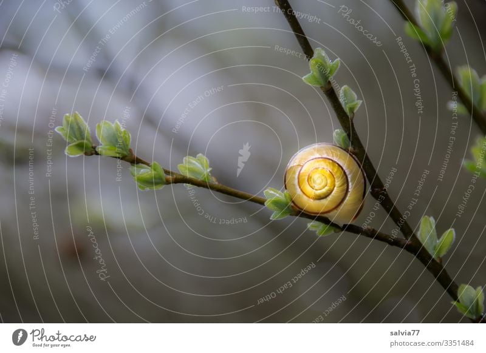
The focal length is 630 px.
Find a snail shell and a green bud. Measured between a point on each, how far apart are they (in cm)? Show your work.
Snail shell: at (326, 182), depth ≈ 15.6 cm
Green bud: at (76, 134), depth ≈ 15.4 cm
Difference in the image plane ≈ 6.2 cm
Depth difference = 15.6 - 15.4 = 0.2 cm
Distance = sqrt(difference in the image plane^2 + depth difference^2) = sqrt(6.2^2 + 0.2^2) = 6.2 cm
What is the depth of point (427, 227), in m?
0.164
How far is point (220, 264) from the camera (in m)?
0.188
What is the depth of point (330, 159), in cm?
15.7
